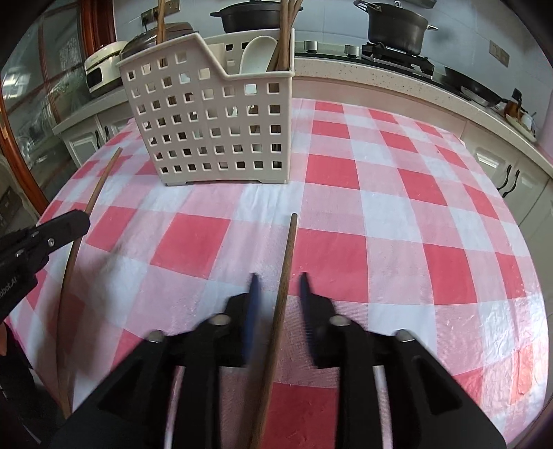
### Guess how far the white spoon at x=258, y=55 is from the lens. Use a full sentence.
The distance between the lens and the white spoon at x=258, y=55 is 156 mm.

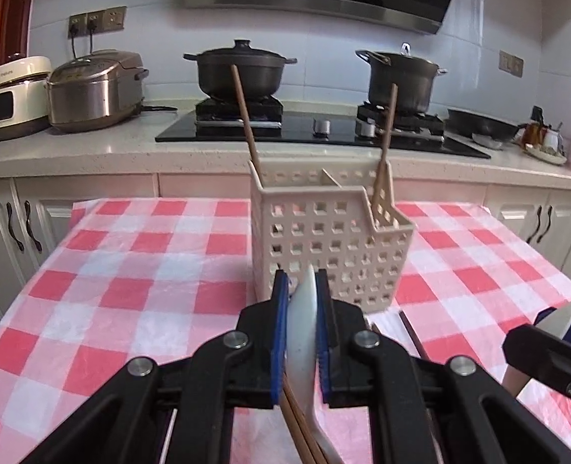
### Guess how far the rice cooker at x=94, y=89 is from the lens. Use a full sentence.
The distance between the lens and the rice cooker at x=94, y=89 is 616 mm.

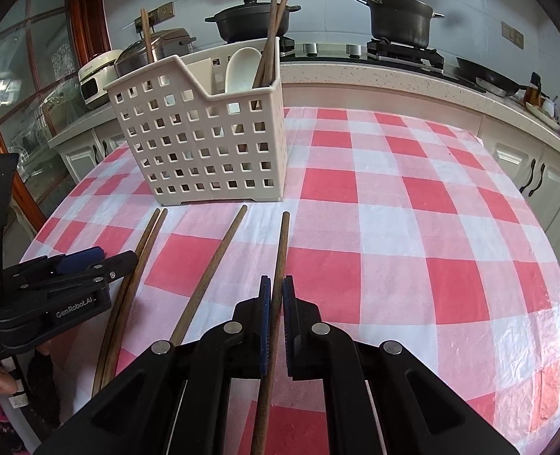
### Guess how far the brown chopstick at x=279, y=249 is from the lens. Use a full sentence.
The distance between the lens and the brown chopstick at x=279, y=249 is 174 mm.

